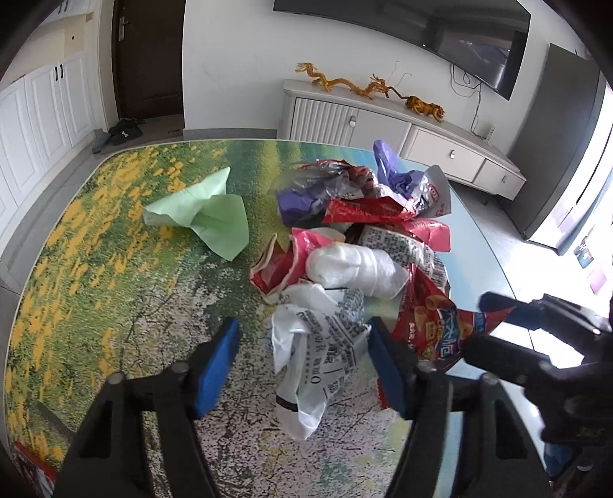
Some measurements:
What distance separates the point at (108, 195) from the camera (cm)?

20.7 centimeters

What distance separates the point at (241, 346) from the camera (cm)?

14.0 centimeters

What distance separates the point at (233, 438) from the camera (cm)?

10.2 centimeters

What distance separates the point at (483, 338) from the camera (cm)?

8.5 centimeters

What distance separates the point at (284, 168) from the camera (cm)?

26.9 centimeters

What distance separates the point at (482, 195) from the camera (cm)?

142.7 centimeters

